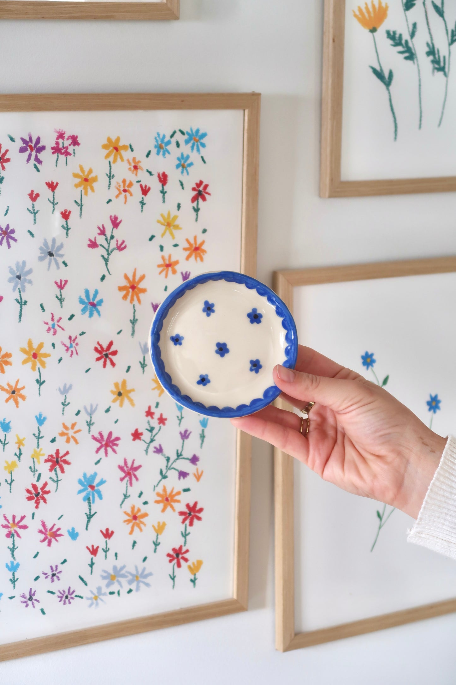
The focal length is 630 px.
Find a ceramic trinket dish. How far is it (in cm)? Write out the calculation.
Location: (222, 344)
Opposite edges: (175, 400), (268, 287)
Size in pixels = √((268 − 175)² + (400 − 287)²) = 146 px
True size ≈ 9.8 cm
Distance from the camera = focal length × true size / size in pixels = 630 × 9.8 / 146 = 42.3 cm
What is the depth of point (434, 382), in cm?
53.6
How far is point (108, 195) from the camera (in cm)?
44.0
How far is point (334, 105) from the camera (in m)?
0.46
